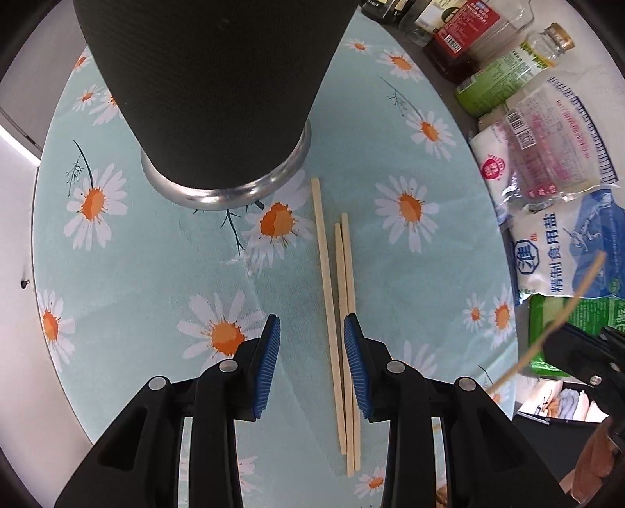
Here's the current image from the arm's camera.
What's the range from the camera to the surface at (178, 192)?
0.123m.
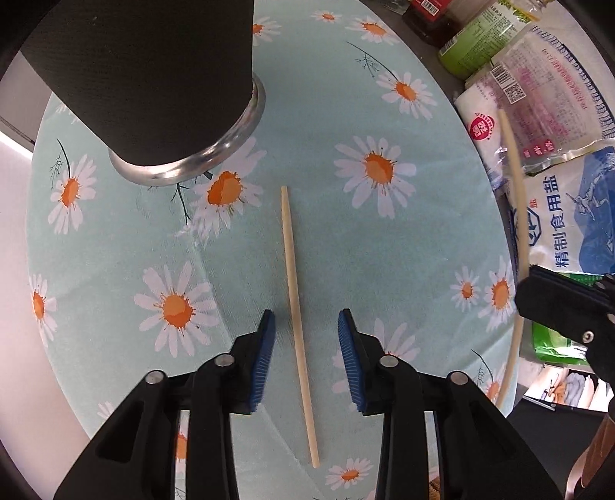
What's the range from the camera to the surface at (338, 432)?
0.130m.
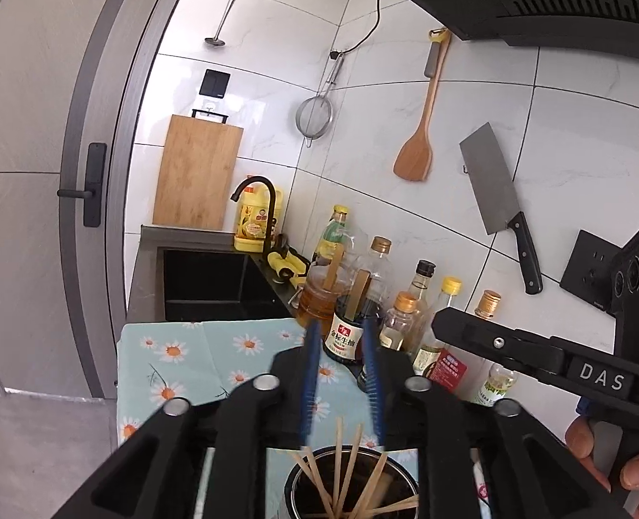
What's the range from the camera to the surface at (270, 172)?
1.030m.
